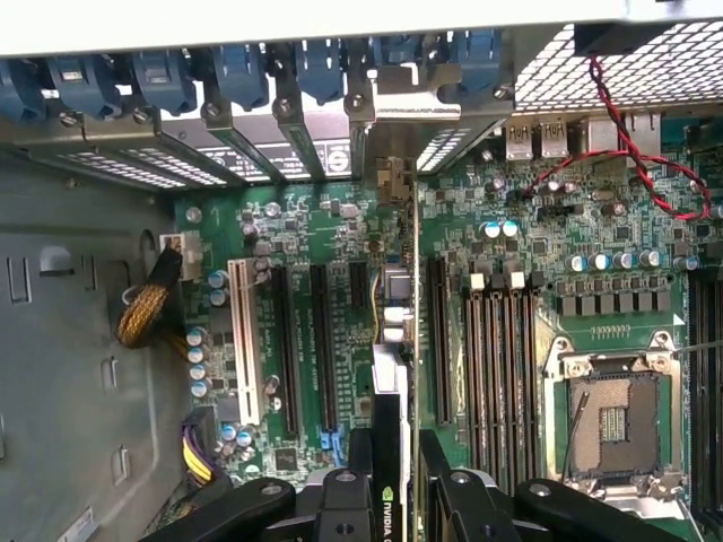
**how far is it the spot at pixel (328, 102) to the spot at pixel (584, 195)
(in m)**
It comes to 0.174m.

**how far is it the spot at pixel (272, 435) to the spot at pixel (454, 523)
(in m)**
It comes to 0.179m.

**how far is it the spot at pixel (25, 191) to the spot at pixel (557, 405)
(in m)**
It comes to 0.258m.

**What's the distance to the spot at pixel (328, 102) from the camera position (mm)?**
121mm from the camera.

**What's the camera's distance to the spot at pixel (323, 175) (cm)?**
Estimated at 22.0cm.

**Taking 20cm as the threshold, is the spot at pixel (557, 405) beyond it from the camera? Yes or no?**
Yes.

